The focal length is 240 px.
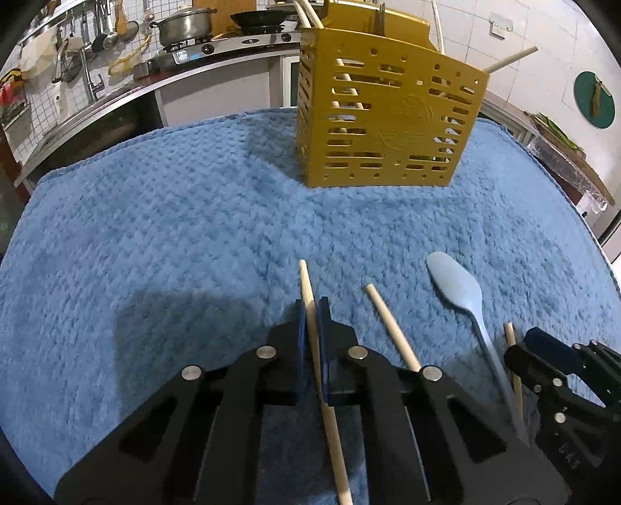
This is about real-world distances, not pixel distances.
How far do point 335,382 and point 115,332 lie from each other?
142 millimetres

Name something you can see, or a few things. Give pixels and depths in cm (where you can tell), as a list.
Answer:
- yellow caddy (385, 117): 15.2 cm
- pot (186, 25)
- blue towel (155, 232): 16.0 cm

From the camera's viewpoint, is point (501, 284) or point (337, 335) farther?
point (501, 284)

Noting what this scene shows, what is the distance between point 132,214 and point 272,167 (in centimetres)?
13.8

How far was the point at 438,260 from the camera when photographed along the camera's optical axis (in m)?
0.157

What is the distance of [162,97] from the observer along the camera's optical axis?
61.6 centimetres

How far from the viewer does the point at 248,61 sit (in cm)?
79.4

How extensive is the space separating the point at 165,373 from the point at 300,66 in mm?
240

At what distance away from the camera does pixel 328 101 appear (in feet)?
0.455

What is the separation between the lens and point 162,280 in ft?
0.448

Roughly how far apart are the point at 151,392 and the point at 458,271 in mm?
212

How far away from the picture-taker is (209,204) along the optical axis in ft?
0.587

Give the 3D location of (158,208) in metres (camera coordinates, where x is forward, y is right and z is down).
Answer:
(0.175, -0.130, -0.034)

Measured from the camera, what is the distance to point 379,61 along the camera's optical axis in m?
0.116

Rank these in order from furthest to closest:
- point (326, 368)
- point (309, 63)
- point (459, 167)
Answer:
1. point (459, 167)
2. point (309, 63)
3. point (326, 368)

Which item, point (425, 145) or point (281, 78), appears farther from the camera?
point (281, 78)

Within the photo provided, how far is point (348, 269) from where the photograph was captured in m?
0.150

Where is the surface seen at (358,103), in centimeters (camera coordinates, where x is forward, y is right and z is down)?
(14.1, 3.3, -9.9)
